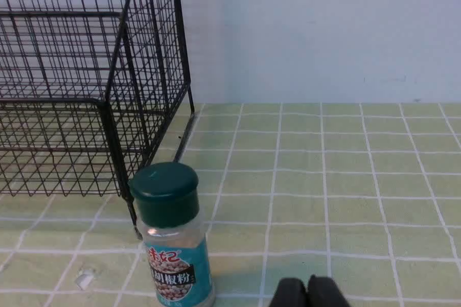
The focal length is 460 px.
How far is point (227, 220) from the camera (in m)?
0.388
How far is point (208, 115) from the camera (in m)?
0.552
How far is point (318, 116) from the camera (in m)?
0.551
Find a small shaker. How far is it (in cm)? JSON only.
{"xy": [175, 239], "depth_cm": 26.4}
